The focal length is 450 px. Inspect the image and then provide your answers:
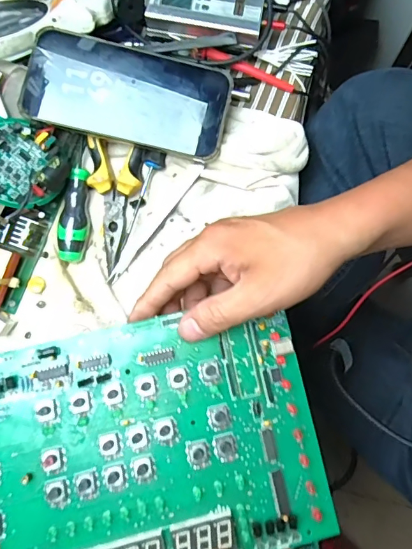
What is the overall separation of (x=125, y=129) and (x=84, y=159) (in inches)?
2.03

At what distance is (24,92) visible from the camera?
0.358 meters

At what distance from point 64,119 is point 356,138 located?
25.5 centimetres

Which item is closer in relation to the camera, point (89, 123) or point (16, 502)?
point (16, 502)

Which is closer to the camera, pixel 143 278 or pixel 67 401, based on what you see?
pixel 67 401

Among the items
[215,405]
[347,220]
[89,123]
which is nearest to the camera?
[347,220]

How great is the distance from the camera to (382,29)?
2.340 ft

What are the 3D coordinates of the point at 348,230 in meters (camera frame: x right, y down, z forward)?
(0.092, -0.028, 0.278)

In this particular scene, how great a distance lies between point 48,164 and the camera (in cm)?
36.8

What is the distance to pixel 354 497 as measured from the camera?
96.2 cm

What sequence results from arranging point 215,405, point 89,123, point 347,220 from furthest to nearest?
1. point 89,123
2. point 215,405
3. point 347,220

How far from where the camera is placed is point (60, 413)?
0.306m

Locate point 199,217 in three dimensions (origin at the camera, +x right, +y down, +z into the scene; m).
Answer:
(-0.005, -0.050, 0.385)

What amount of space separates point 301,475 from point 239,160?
0.799 feet

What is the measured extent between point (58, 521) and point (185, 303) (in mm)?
158

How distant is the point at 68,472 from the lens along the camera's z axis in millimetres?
301

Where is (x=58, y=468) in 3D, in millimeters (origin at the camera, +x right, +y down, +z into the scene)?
(-91, 121, 301)

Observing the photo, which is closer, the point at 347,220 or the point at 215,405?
the point at 347,220

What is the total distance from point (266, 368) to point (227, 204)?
143 mm

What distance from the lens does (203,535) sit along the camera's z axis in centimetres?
28.9

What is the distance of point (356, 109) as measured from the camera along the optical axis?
397 millimetres

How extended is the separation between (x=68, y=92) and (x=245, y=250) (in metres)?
0.205

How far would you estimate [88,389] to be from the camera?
309 millimetres
